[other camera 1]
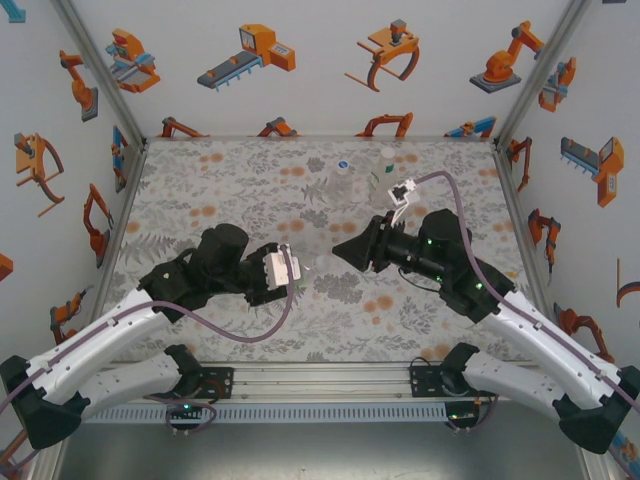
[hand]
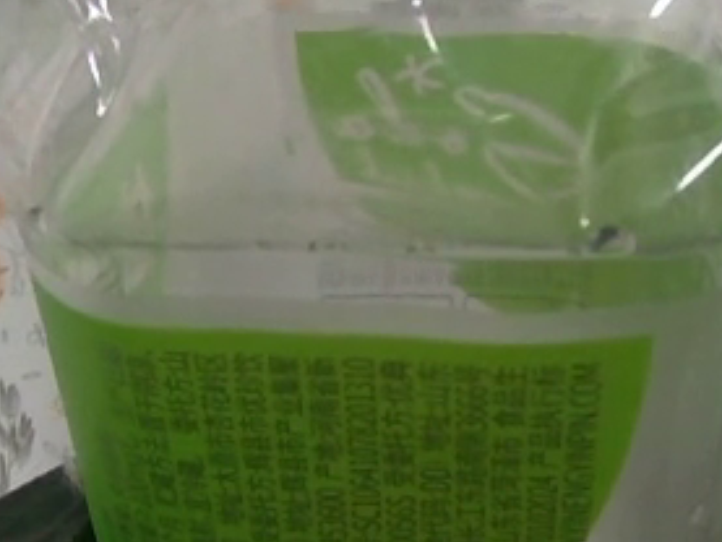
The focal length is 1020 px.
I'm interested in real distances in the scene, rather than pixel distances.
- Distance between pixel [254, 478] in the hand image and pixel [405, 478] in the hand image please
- 10 millimeters.
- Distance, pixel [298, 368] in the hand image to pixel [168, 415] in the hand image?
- 10 millimeters.
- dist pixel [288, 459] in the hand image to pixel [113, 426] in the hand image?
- 13 millimeters.
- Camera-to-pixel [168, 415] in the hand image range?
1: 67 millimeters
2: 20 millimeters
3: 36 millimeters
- 1
